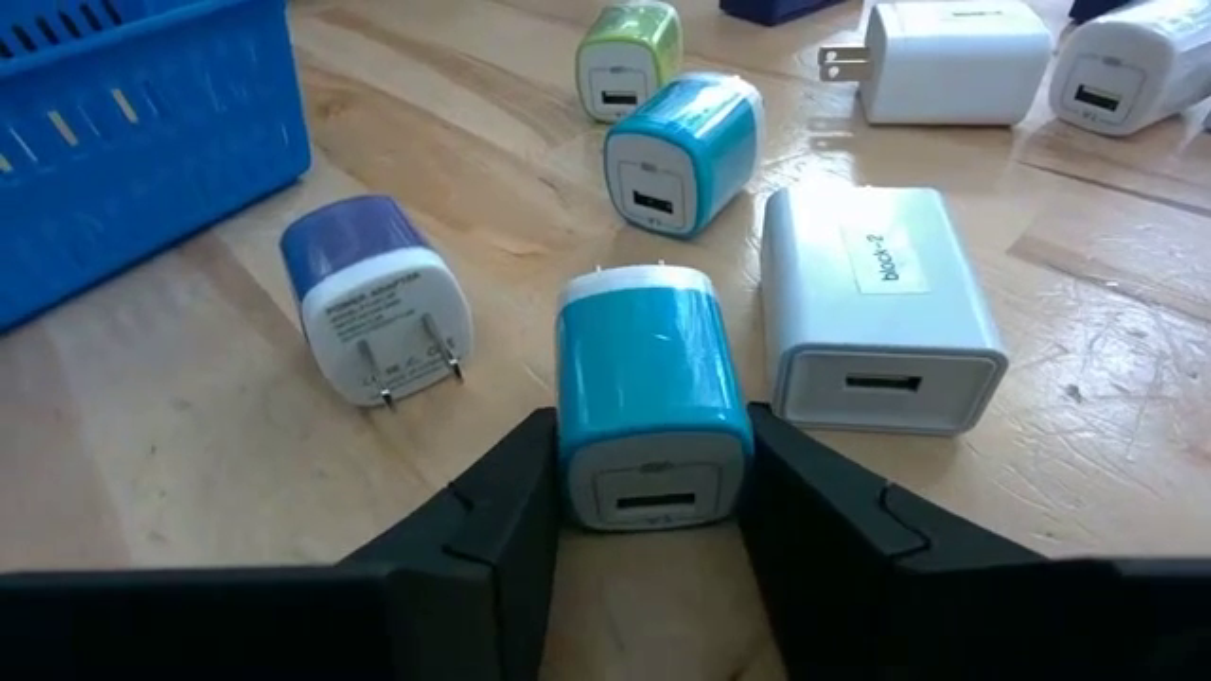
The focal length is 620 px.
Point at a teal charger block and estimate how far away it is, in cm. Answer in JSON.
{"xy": [646, 386], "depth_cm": 8.9}
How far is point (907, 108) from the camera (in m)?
0.186
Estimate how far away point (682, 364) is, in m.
0.091
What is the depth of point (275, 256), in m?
0.172
